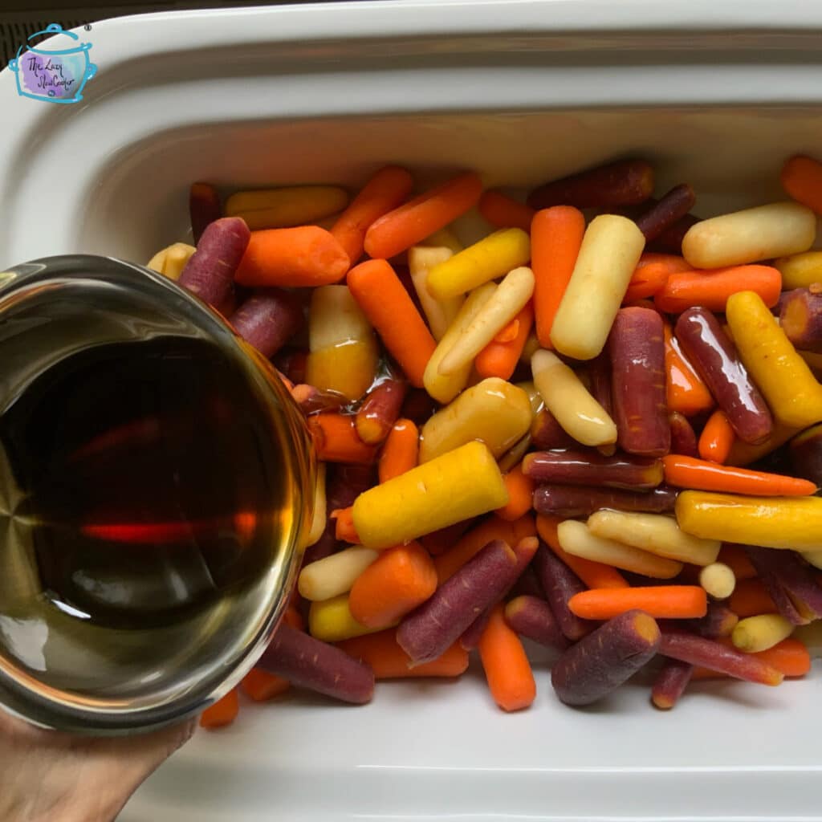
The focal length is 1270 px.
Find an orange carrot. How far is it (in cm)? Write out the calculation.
Position in the image: (552, 262)
Endpoints: (543, 347), (560, 205)
Size in pixels = √((560 - 543)² + (347 - 205)²) = 143 px
Actual size ≈ 5.1 cm
Distance = focal length × actual size / size in pixels = 1270 × 5.1 / 143 = 45.3 cm
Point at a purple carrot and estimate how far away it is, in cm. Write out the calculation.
Position in the image: (639, 381)
Endpoints: (634, 307), (645, 455)
Size in pixels = √((645 - 634)² + (455 - 307)²) = 148 px
Actual size ≈ 5.1 cm
Distance = focal length × actual size / size in pixels = 1270 × 5.1 / 148 = 43.8 cm
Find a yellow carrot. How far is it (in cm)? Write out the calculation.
Position in the image: (431, 497)
Endpoints: (356, 527), (498, 469)
Size in pixels = √((498 - 356)² + (527 - 469)²) = 153 px
Actual size ≈ 5.3 cm
Distance = focal length × actual size / size in pixels = 1270 × 5.3 / 153 = 44.0 cm
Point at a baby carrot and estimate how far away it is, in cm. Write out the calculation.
Position in the image: (642, 602)
Endpoints: (568, 604), (706, 600)
Size in pixels = √((706 - 568)² + (604 - 600)²) = 138 px
Actual size ≈ 4.9 cm
Distance = focal length × actual size / size in pixels = 1270 × 4.9 / 138 = 45.1 cm
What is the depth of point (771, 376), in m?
0.43
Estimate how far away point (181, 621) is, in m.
0.40
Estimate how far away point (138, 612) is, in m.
0.40
